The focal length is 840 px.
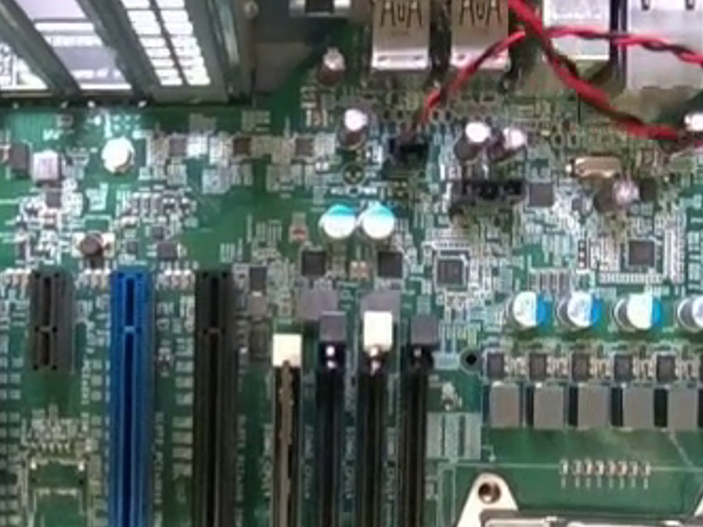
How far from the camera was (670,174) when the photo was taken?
21.8cm

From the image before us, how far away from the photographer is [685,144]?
21.6cm

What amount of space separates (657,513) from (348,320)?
8.9cm

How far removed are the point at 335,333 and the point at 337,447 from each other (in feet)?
0.103

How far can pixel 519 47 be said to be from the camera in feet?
0.669

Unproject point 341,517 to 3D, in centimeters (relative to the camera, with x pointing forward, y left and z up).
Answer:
(20.2, 0.2, -6.3)

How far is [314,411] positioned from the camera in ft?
0.674

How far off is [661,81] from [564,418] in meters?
0.078

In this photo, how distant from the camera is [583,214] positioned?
0.709ft

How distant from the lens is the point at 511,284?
0.699 ft

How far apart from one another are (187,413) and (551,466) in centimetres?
9.1

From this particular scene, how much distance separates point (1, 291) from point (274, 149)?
3.09 inches

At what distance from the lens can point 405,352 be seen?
20.7 centimetres

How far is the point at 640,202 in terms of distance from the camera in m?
0.218

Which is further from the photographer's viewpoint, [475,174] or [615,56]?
[475,174]

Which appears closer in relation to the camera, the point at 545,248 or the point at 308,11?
the point at 308,11

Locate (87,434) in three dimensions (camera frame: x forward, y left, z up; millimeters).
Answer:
(202, 67, -43)

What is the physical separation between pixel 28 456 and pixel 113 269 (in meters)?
0.053

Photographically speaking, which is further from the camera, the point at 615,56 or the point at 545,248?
the point at 545,248

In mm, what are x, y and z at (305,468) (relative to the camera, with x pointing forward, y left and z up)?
(203, 11, -51)

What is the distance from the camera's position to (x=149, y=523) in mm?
198
